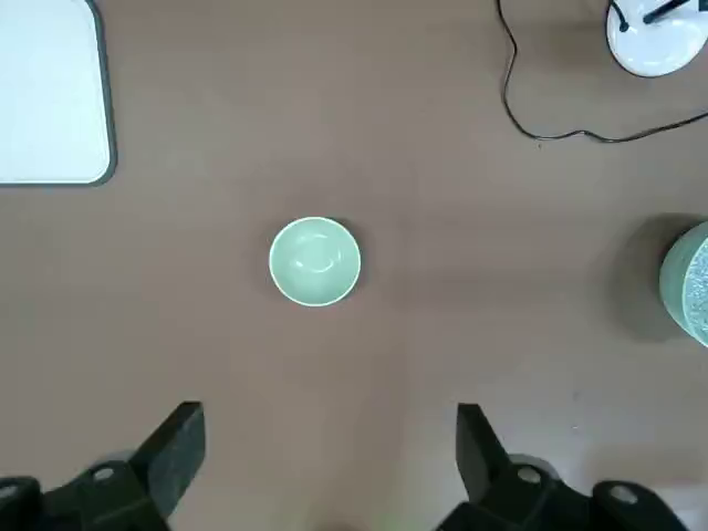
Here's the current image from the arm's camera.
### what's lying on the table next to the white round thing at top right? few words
a thin black cable

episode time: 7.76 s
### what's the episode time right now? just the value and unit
7.76 s

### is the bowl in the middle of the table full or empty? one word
empty

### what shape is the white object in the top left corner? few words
rectangle with rounded corners

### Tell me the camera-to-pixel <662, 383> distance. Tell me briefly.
It's about 26.8 inches away.

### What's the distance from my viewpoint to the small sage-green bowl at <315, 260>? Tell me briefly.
Maybe 23.6 inches.

